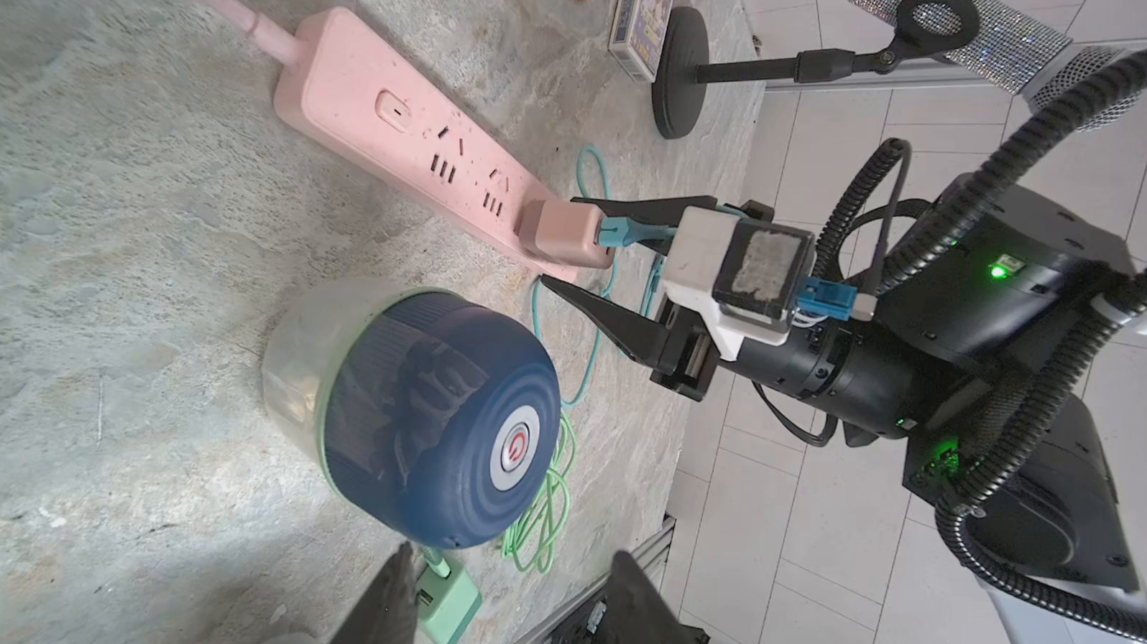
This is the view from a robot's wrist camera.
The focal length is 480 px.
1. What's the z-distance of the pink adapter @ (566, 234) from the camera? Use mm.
265 mm
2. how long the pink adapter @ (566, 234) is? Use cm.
4.8 cm
